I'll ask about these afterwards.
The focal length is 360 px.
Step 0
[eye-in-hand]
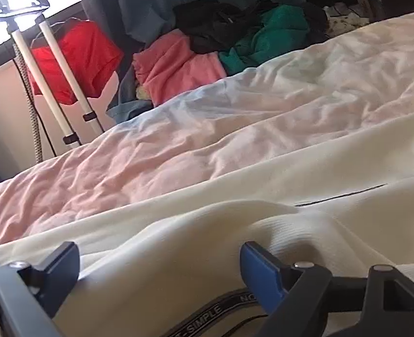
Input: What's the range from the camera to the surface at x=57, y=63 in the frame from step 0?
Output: 1094 millimetres
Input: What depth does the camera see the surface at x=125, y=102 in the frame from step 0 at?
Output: 1293 millimetres
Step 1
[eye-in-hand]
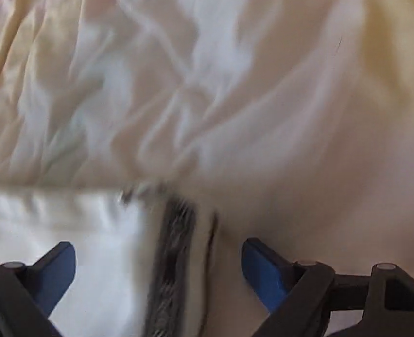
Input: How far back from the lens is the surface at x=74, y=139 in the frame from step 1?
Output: 215 millimetres
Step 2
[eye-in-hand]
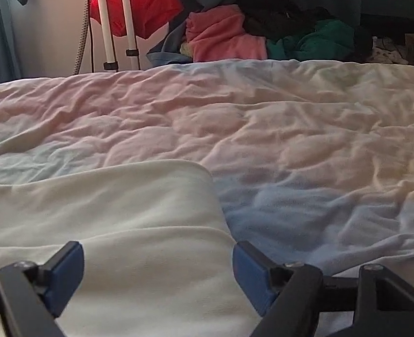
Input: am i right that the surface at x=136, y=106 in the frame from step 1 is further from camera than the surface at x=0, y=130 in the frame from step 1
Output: no
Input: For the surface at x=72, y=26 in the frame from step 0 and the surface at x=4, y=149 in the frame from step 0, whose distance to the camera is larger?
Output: the surface at x=4, y=149 in the frame from step 0
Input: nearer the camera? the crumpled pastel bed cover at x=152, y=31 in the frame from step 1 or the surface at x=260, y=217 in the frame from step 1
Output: the surface at x=260, y=217 in the frame from step 1
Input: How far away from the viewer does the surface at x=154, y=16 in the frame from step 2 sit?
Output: 1185 millimetres
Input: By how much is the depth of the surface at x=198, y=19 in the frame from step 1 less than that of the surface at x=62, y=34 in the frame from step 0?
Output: 907 millimetres
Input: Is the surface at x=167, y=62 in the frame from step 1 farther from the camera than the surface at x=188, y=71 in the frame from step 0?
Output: no
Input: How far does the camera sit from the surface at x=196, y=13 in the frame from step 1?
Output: 208 millimetres
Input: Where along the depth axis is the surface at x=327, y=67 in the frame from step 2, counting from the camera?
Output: 634 millimetres
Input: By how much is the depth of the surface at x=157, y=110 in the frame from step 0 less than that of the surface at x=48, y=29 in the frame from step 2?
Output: 971 millimetres
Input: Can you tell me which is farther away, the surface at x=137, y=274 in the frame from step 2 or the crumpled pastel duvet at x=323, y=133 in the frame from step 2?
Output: the crumpled pastel duvet at x=323, y=133 in the frame from step 2
